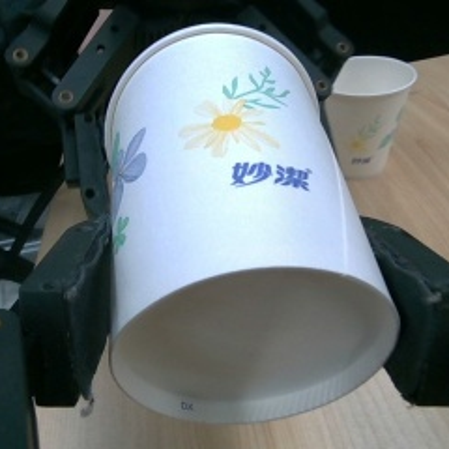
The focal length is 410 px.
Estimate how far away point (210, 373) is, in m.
0.079
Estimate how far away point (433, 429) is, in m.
0.193
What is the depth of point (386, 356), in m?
0.075
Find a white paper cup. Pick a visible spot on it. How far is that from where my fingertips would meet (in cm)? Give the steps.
Where the fingertips would meet: at (229, 255), depth ~ 11.2 cm
White paper cup: at (257, 320), depth ~ 7.0 cm
Forward = object depth - fingertip depth = 7.0 - 11.2 = -4.2 cm
Right of the fingertips ~ 0.1 cm
Down from the fingertips ~ 0.8 cm
Distance = sqrt(forward**2 + right**2 + down**2) = sqrt((-4.2)**2 + 0.1**2 + 0.8**2) = 4.3 cm
